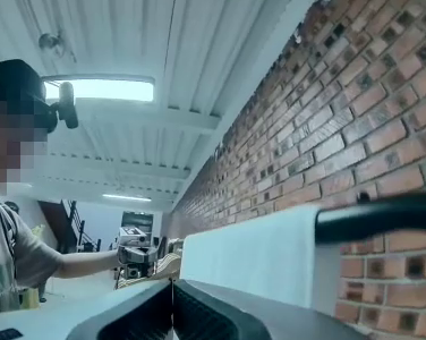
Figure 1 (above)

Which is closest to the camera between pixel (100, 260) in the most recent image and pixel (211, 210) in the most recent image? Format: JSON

{"estimate": "pixel (100, 260) in the most recent image"}

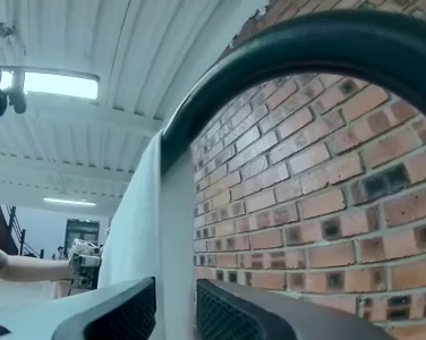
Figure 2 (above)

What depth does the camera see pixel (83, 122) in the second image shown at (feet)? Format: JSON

{"estimate_ft": 4.6}

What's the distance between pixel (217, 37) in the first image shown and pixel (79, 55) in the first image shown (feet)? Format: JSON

{"estimate_ft": 3.6}

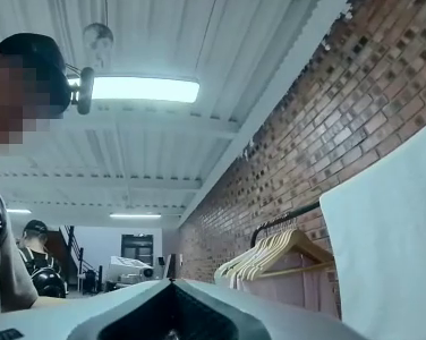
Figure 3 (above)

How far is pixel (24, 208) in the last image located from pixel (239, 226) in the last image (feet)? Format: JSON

{"estimate_ft": 15.8}

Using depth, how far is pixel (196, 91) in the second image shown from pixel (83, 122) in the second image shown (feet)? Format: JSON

{"estimate_ft": 6.1}

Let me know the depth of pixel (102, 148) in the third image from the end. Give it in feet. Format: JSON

{"estimate_ft": 7.7}

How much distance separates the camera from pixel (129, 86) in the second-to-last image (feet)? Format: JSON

{"estimate_ft": 4.7}

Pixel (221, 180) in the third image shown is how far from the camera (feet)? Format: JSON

{"estimate_ft": 7.3}

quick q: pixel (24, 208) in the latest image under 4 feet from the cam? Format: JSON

{"estimate": false}

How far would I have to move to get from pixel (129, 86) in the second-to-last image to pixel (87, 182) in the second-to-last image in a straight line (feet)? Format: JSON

{"estimate_ft": 8.2}

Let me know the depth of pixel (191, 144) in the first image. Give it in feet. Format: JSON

{"estimate_ft": 7.9}

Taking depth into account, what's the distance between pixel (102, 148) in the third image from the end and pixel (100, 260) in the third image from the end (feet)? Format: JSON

{"estimate_ft": 8.1}

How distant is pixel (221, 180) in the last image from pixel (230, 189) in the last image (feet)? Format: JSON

{"estimate_ft": 0.9}

